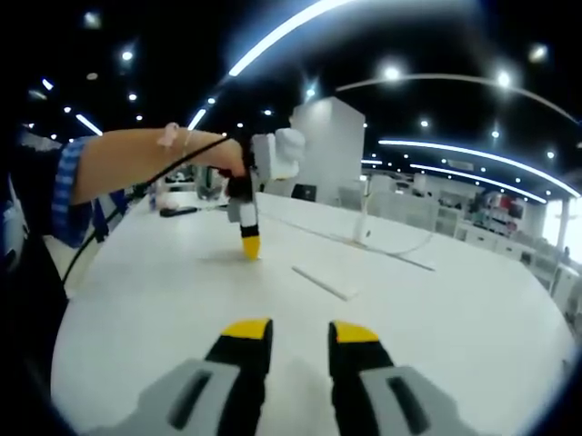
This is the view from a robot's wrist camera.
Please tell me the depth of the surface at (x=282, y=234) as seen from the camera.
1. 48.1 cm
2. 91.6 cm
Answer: 1
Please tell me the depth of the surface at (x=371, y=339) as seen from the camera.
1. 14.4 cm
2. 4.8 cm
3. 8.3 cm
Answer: 3
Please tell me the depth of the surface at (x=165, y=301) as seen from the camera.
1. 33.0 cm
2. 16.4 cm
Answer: 2
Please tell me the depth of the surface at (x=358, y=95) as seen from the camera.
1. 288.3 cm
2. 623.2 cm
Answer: 1
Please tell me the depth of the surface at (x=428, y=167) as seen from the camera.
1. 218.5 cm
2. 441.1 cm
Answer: 2
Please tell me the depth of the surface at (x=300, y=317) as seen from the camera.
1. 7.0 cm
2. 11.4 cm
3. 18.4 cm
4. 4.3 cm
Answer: 3
